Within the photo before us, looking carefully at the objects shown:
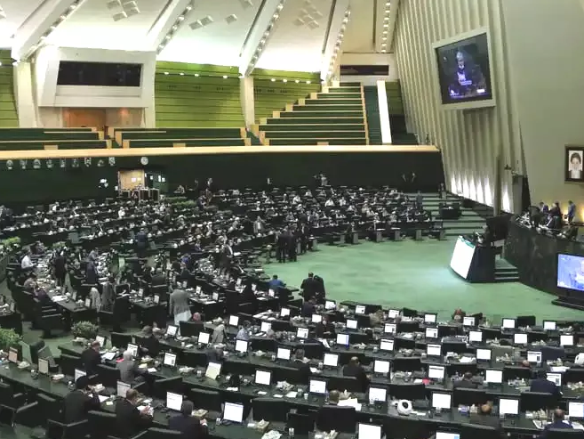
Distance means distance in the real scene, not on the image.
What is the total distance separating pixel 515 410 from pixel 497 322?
6.89 m

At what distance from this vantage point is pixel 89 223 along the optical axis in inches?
1058

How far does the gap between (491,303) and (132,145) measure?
2244 centimetres

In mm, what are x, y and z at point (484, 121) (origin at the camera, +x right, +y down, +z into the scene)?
(7840, -3976, 29729)

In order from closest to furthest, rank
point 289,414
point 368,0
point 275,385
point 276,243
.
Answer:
point 289,414, point 275,385, point 276,243, point 368,0

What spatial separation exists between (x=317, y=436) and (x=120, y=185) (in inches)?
1079

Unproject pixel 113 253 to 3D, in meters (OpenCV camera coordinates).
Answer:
(-5.62, 1.06, 23.35)

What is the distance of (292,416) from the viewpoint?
853cm

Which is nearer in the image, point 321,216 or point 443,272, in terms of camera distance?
point 443,272

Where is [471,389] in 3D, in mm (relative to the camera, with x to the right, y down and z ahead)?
(2401, 2266, 9912)

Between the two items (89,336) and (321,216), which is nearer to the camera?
(89,336)

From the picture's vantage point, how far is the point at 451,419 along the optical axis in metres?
8.96

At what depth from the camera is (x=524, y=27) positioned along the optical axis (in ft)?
67.1

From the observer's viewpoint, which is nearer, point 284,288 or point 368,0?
point 284,288

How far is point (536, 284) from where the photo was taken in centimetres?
2028

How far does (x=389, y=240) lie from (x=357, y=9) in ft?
60.9

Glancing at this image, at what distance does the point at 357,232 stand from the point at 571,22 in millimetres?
12375

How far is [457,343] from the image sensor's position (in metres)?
12.8

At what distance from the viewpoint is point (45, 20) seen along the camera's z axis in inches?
1237

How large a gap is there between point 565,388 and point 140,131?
1173 inches

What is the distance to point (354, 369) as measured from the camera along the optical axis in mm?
10473

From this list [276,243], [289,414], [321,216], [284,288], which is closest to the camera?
[289,414]

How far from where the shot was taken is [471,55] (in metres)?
27.4
